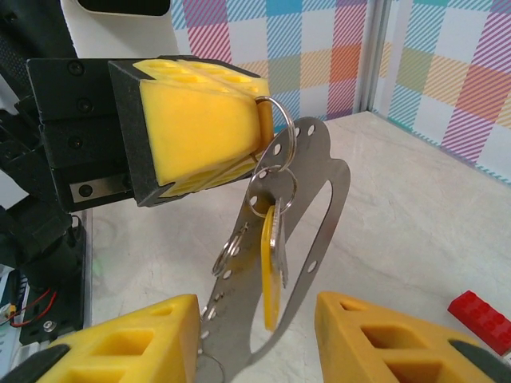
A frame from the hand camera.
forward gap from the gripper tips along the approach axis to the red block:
7.6 inches.
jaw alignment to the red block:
Right: 9.9 inches and down: 8.2 inches.
